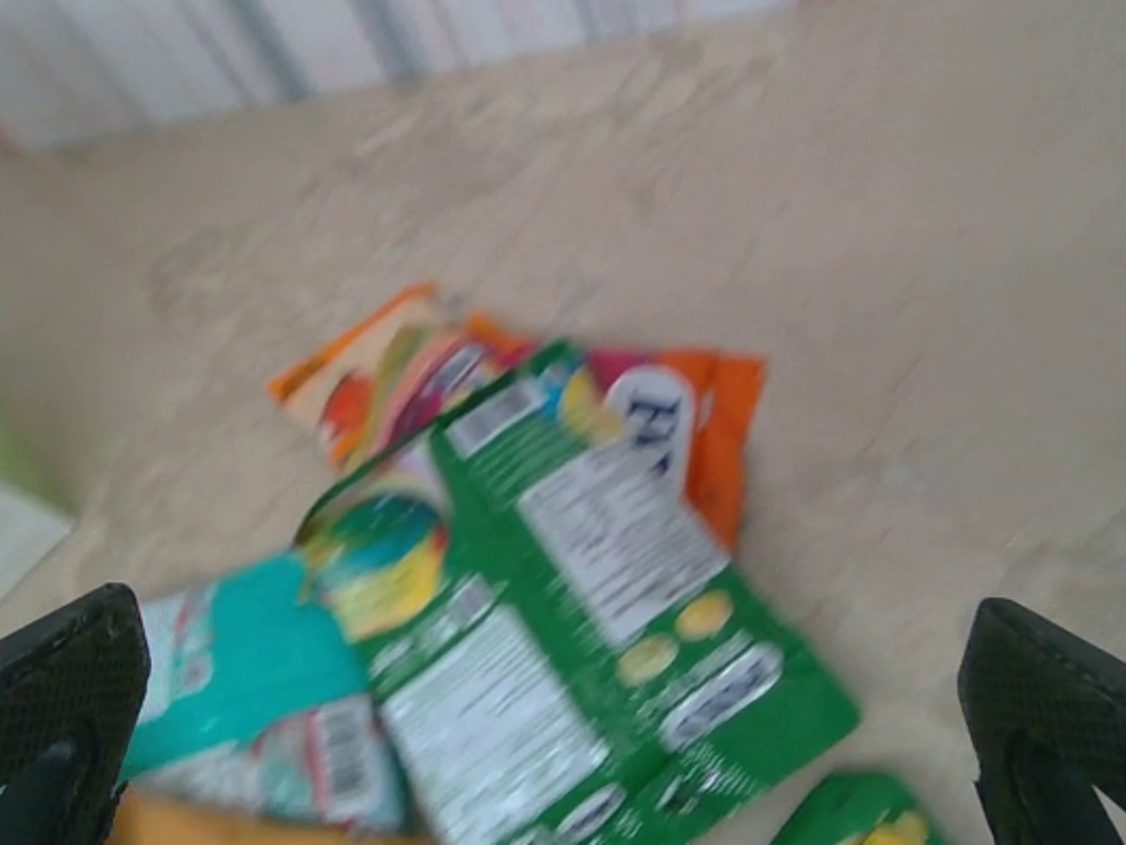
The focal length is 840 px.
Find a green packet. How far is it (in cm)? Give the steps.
Position in the image: (587, 688)
Opposite edges: (398, 745), (705, 530)
Apparent size = √((705 - 398)² + (745 - 530)²) = 375 px
Real size ≈ 12.6 cm
Depth = focal length × real size / apparent size = 840 × 12.6 / 375 = 28.2 cm
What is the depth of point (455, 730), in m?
0.275
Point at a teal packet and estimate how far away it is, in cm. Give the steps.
Position in the image: (256, 722)
Opposite edges: (261, 811), (290, 552)
Apparent size = √((290 - 261)² + (811 - 552)²) = 261 px
Real size ≈ 9.5 cm
Depth = focal length × real size / apparent size = 840 × 9.5 / 261 = 30.6 cm
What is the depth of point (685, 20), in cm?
50.0
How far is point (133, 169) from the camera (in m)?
0.591
